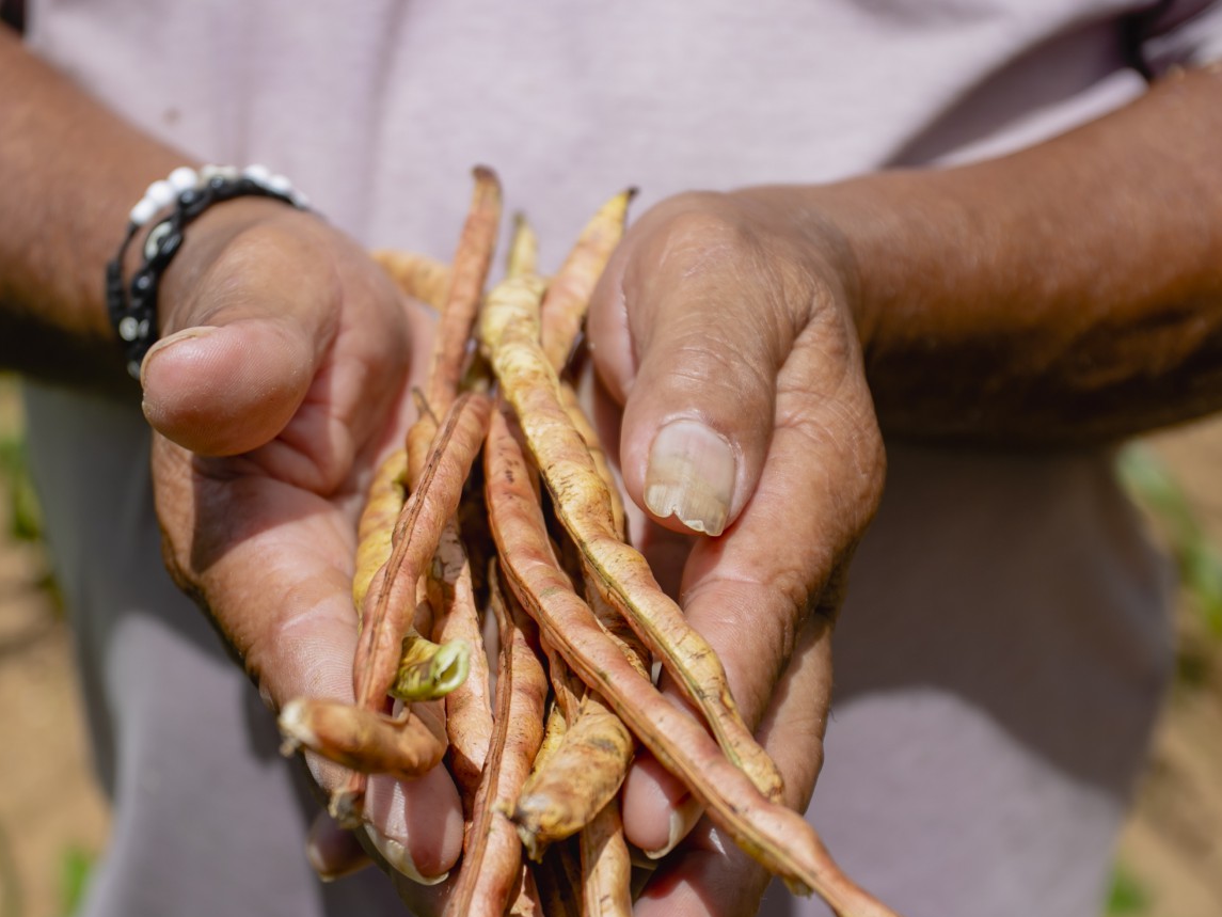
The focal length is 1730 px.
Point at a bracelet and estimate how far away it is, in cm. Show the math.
Pixel: (172, 236)
Edges: (109, 322), (252, 164)
Apparent size = √((252 − 109)² + (322 − 164)²) = 213 px
True size ≈ 6.5 cm
Depth = focal length × true size / apparent size = 1730 × 6.5 / 213 = 52.8 cm
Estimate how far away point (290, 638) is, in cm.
45.2
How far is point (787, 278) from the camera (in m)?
0.47
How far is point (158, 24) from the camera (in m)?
0.58
